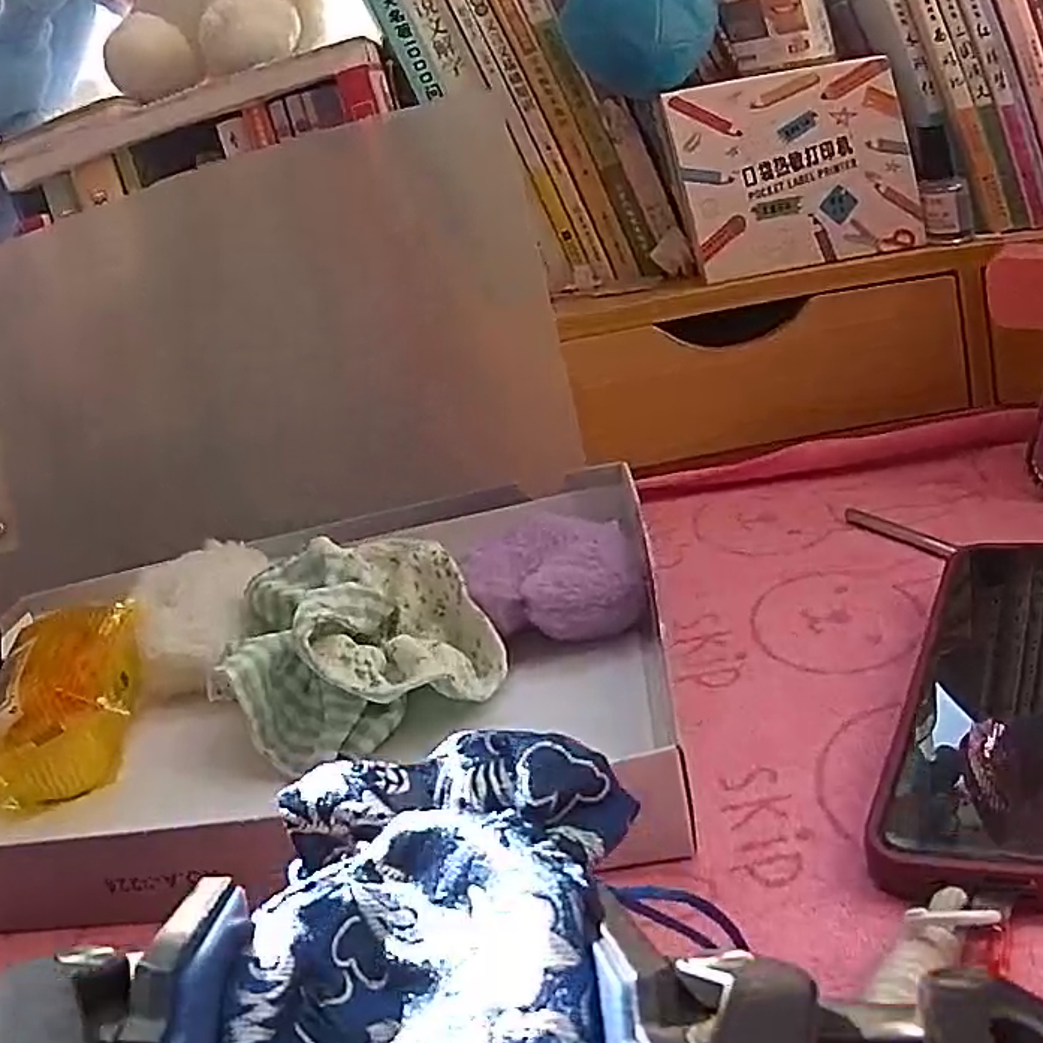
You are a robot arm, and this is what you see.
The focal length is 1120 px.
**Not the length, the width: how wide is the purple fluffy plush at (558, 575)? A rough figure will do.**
Approximately 7 centimetres

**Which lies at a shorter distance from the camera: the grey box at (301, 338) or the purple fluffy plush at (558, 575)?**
The purple fluffy plush

